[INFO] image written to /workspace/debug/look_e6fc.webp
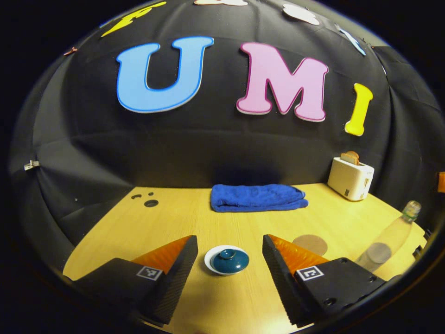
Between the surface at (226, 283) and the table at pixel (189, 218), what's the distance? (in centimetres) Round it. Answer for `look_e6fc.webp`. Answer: 25
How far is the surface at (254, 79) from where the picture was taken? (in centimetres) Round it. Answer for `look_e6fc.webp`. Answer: 38
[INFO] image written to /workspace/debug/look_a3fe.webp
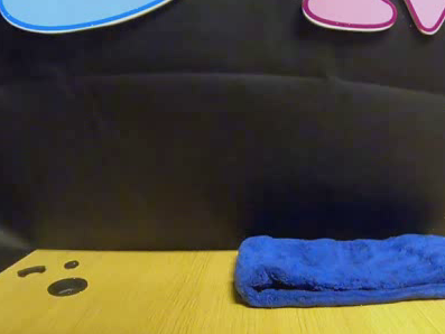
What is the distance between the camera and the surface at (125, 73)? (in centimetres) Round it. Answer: 41
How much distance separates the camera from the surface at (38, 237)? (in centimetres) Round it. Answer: 50
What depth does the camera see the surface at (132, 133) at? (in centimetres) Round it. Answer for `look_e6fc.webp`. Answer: 44
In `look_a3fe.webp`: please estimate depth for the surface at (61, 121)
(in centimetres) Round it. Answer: 43
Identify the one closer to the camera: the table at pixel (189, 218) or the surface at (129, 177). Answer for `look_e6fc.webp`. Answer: table at pixel (189, 218)
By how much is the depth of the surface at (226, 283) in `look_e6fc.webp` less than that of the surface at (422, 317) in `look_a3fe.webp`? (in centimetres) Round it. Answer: 9
